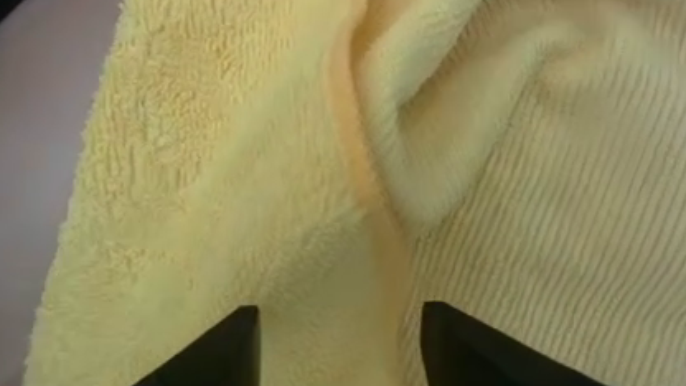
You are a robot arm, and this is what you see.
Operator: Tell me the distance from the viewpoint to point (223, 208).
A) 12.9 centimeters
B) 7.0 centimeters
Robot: A) 12.9 centimeters
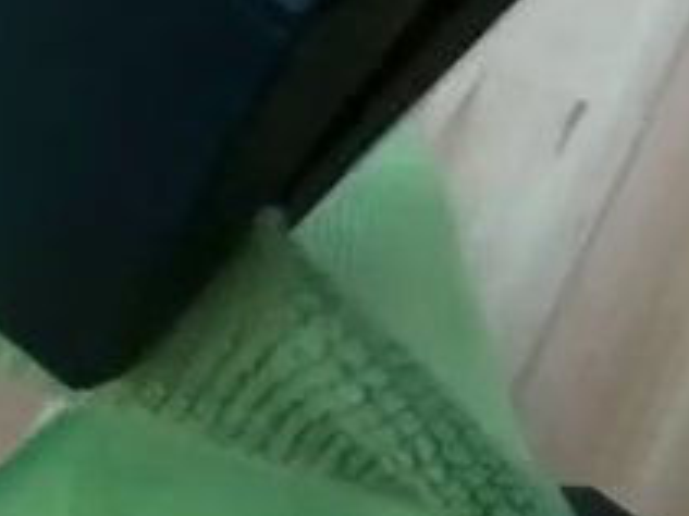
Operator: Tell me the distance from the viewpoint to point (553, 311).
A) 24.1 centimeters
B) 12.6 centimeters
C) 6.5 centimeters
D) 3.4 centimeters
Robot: A) 24.1 centimeters
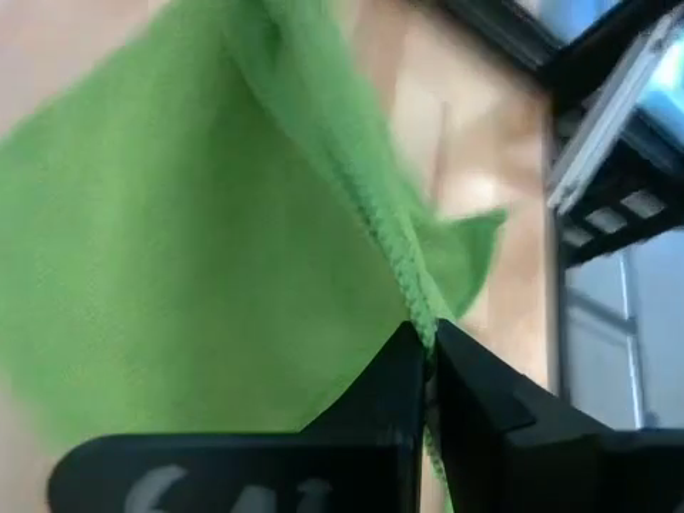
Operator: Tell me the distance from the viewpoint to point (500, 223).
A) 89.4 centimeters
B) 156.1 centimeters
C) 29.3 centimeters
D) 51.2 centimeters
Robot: C) 29.3 centimeters
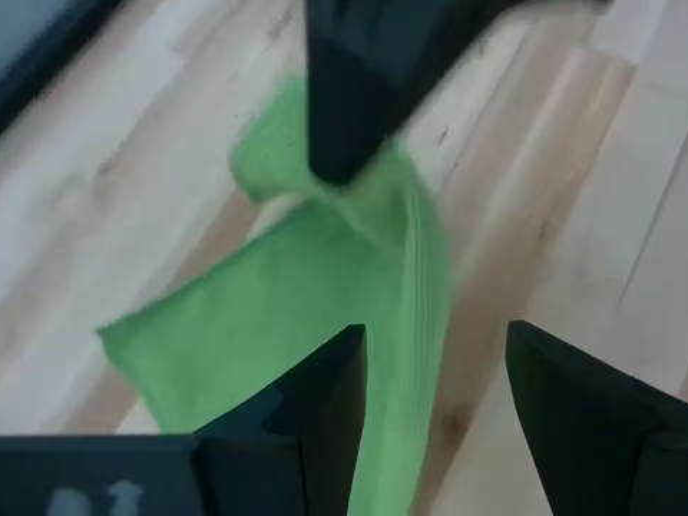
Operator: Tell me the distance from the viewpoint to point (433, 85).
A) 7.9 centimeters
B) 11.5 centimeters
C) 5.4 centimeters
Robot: B) 11.5 centimeters
